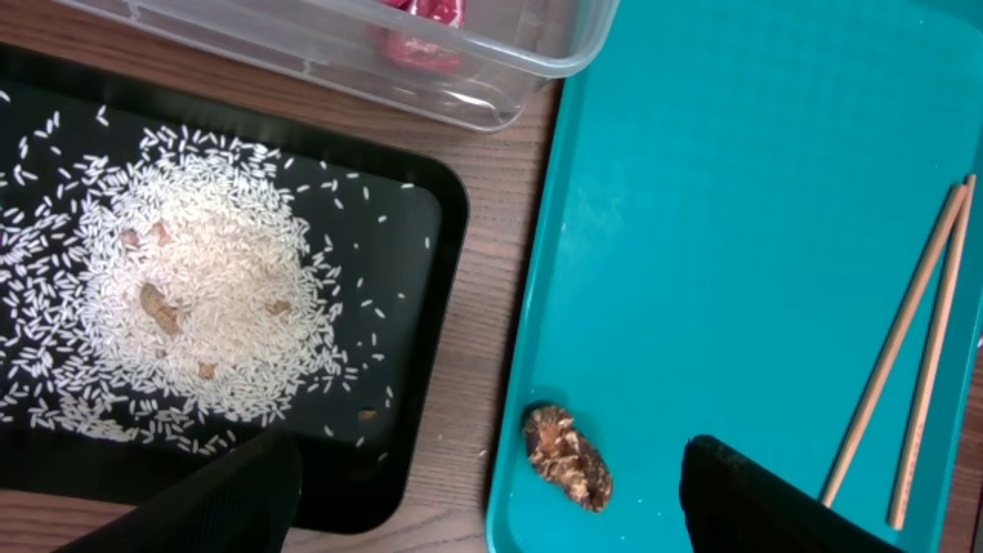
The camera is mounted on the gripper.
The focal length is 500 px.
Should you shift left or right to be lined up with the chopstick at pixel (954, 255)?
right
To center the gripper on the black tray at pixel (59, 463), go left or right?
left
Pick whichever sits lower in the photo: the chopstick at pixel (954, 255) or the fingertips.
the fingertips
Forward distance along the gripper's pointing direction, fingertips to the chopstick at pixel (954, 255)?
23.2 centimetres
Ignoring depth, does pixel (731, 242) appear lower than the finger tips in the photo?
no
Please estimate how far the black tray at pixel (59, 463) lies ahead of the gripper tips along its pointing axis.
10.8 centimetres
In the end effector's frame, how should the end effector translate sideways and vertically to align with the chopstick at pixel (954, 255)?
30.7 centimetres to the right, then 5.9 centimetres down
